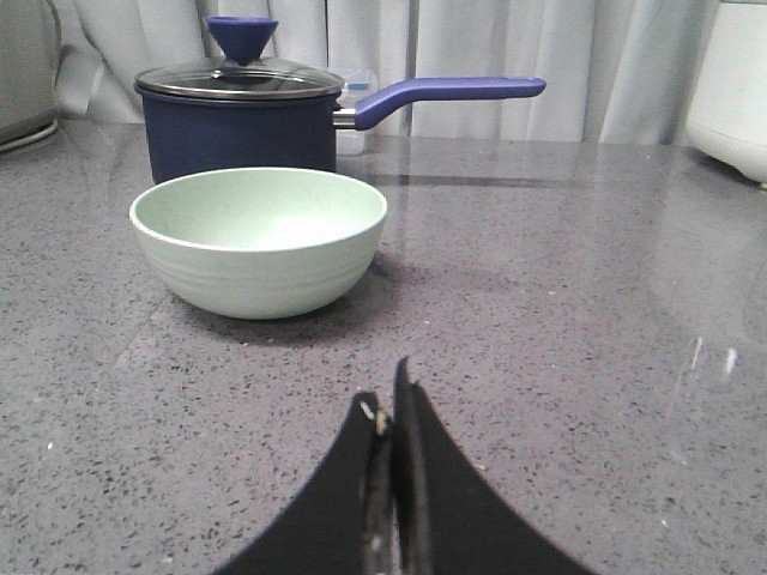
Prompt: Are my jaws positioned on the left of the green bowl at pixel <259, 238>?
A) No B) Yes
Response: A)

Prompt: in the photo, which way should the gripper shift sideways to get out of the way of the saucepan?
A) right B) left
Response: A)

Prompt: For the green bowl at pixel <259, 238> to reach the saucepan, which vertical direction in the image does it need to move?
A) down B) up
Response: B)

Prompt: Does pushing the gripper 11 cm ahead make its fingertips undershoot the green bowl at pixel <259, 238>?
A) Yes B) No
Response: A)

